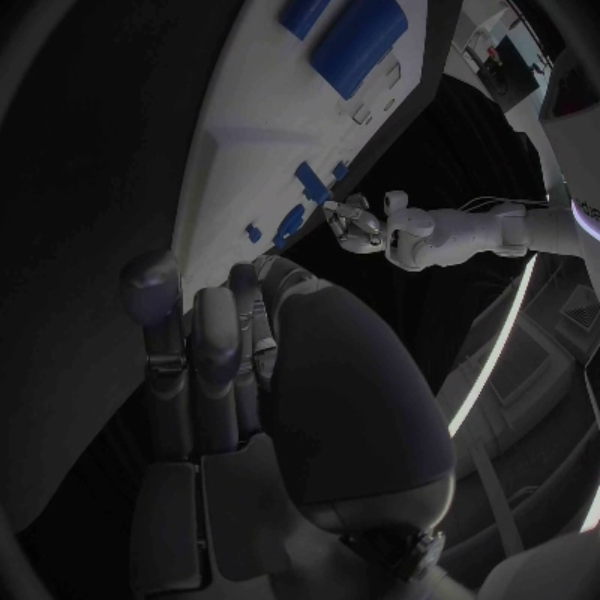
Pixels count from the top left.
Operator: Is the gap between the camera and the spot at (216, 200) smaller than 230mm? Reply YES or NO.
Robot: YES
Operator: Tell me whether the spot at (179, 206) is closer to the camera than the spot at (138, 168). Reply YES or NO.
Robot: NO
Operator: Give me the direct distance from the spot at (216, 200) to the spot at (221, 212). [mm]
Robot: About 18mm, straight-line.
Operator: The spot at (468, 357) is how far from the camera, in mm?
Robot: I'd estimate 1952mm.
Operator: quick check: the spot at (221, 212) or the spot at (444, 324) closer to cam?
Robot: Closer: the spot at (221, 212)
